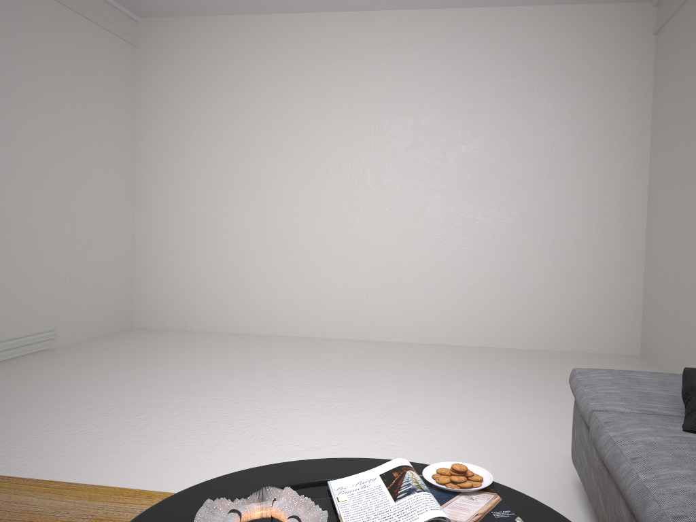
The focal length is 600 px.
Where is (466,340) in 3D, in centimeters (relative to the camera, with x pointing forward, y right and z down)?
(581, 91, 76)

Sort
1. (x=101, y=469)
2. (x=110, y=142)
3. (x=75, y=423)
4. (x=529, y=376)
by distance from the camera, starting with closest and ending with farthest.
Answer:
1. (x=101, y=469)
2. (x=75, y=423)
3. (x=529, y=376)
4. (x=110, y=142)

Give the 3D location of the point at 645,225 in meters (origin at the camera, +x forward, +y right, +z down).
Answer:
(5.52, 2.50, -0.33)

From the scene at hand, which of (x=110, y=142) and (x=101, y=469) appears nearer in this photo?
(x=101, y=469)

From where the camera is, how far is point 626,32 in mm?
5479

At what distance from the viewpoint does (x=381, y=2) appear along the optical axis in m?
5.62

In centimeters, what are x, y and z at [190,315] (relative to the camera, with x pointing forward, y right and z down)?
(625, -188, 55)

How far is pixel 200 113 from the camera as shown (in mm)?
6154

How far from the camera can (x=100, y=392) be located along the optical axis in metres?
3.80

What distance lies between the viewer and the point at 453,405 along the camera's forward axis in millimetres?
3731

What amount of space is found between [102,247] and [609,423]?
5125 mm

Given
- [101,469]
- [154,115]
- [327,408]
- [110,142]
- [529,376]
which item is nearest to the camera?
[101,469]

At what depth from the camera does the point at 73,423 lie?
3181 mm

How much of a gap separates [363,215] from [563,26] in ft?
8.37

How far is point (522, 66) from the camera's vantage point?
5636 millimetres

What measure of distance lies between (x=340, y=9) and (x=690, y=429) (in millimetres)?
5131

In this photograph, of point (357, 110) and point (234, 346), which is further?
point (357, 110)

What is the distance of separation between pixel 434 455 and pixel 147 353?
3.10 metres

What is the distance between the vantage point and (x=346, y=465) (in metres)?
1.52

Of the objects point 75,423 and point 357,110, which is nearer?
point 75,423

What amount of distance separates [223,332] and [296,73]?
8.90 ft

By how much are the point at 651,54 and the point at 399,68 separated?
230 centimetres

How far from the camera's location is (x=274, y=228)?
608cm
